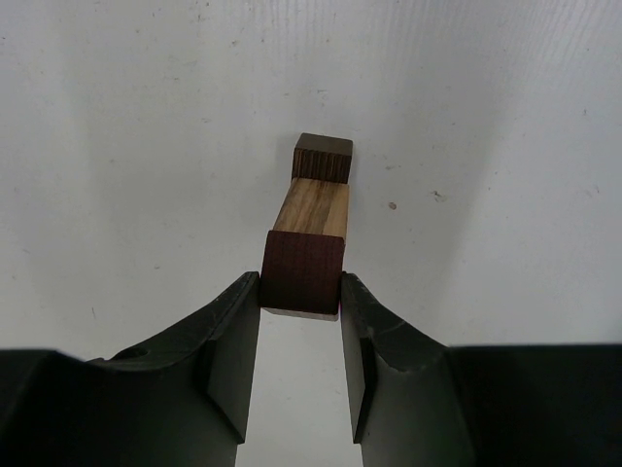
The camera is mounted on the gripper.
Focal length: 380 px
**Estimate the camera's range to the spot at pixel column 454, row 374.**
Looks like 37 mm.

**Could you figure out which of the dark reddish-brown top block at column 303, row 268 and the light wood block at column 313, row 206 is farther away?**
Farther: the light wood block

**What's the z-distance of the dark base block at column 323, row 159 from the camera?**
Roughly 193 mm from the viewpoint.

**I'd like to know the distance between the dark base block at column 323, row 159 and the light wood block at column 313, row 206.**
Roughly 34 mm.

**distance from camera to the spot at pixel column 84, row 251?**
It's roughly 275 mm from the lens.

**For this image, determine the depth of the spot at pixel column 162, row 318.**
Close to 302 mm.

